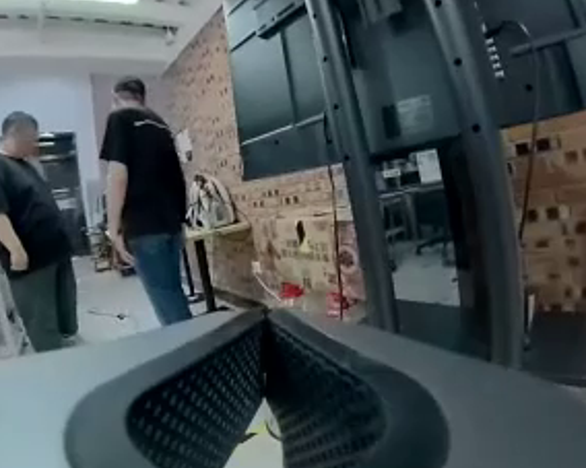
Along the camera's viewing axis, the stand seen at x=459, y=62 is 13.1 inches out.
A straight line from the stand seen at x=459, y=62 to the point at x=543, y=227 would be 34.9 inches long.
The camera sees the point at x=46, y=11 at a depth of 66.1 inches.
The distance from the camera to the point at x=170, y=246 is 54.7 inches.
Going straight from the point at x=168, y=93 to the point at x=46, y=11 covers 54.2 inches.
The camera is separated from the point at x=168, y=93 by 108.7 inches.
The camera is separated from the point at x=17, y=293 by 53.1 inches.
